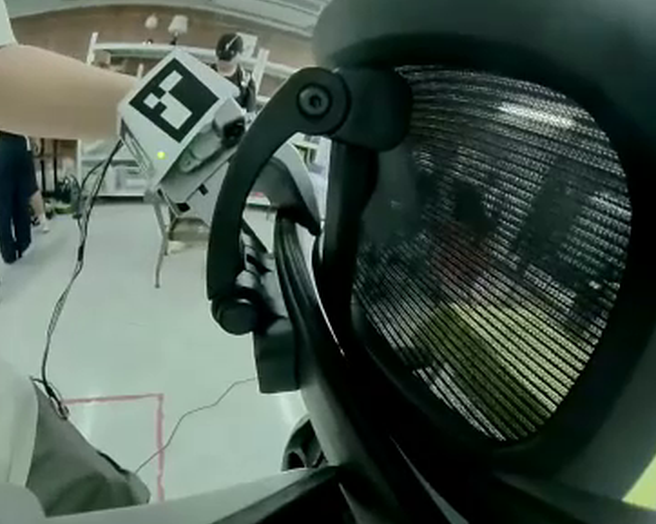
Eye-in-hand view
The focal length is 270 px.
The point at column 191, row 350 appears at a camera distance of 1.52 m.
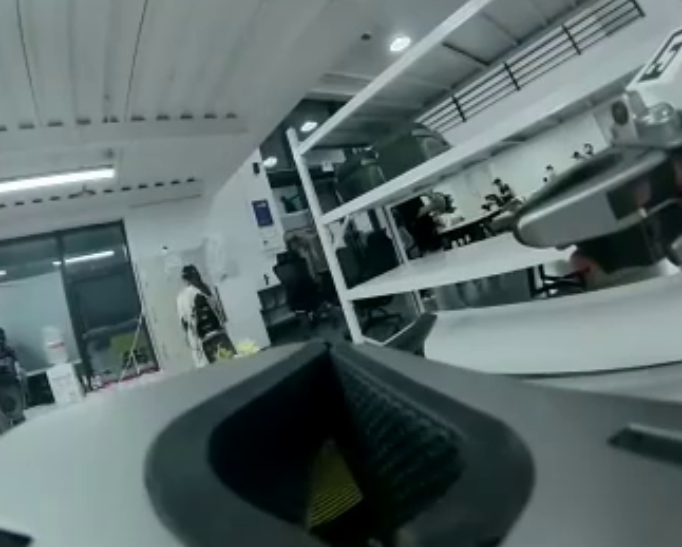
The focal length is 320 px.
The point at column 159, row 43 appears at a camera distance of 1.58 m.
